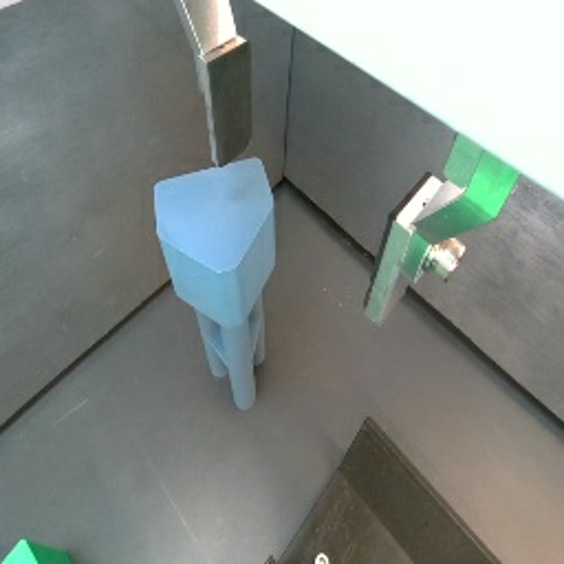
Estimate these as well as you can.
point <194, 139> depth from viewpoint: 13.8 inches
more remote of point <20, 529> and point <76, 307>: Point <76, 307>
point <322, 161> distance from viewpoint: 15.2 inches
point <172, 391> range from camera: 11.8 inches
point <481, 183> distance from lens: 3.4 inches
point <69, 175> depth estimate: 11.6 inches
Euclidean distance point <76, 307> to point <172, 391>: 4.0 inches
